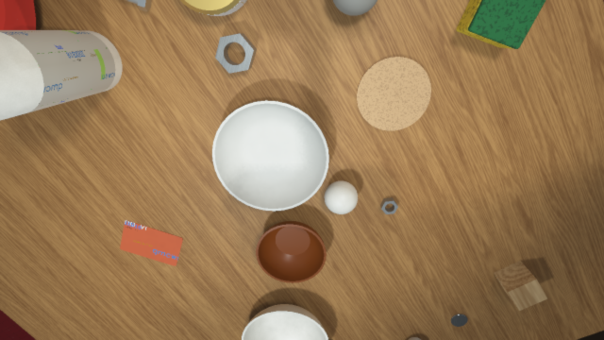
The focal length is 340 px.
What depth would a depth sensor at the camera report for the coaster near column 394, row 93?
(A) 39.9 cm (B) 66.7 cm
A
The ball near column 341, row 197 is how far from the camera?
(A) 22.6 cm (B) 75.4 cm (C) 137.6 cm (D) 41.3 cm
D
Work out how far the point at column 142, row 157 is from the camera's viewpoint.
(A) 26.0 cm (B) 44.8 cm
B
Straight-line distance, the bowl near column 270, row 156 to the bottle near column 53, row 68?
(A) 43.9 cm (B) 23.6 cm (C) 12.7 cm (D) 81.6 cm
B
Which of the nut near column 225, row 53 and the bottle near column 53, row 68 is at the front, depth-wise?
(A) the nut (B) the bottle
B
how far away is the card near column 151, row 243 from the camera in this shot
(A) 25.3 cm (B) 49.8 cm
B
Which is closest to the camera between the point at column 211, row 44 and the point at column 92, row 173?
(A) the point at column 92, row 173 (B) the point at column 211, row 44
B
